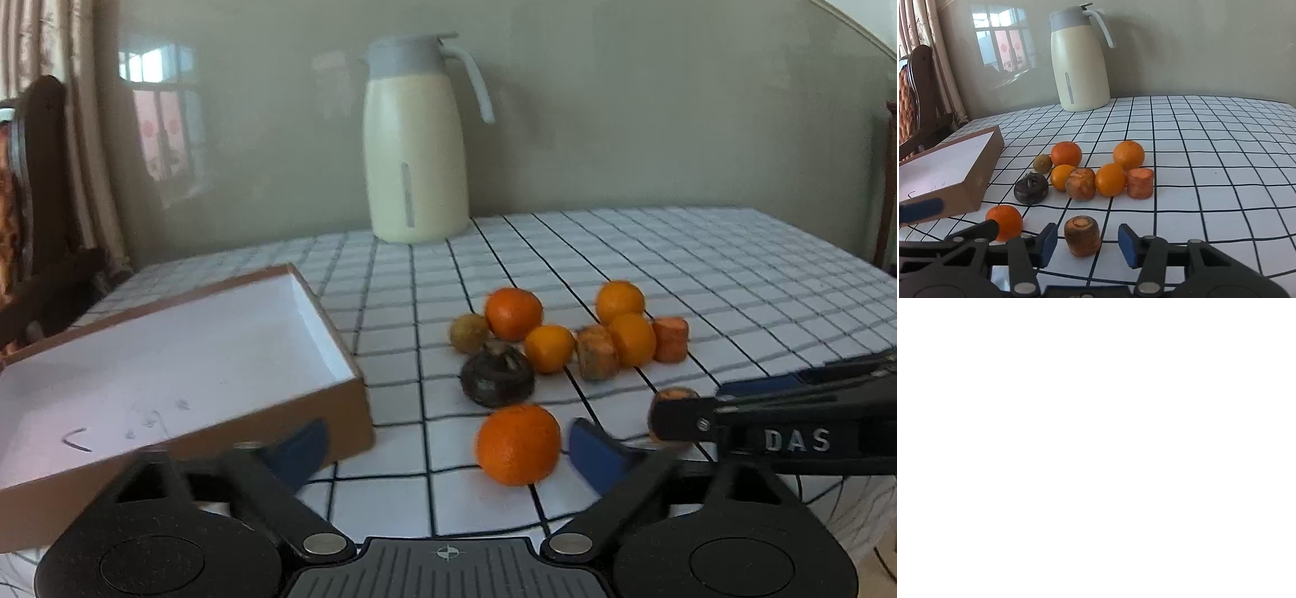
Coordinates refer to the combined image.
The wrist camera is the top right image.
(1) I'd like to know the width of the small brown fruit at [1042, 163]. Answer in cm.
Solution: around 3 cm
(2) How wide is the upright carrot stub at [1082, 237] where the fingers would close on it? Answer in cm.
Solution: around 3 cm
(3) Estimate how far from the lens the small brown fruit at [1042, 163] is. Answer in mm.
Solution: around 285 mm
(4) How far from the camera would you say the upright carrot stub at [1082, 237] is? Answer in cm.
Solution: around 16 cm
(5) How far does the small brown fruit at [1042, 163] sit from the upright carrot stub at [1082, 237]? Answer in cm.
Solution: around 15 cm
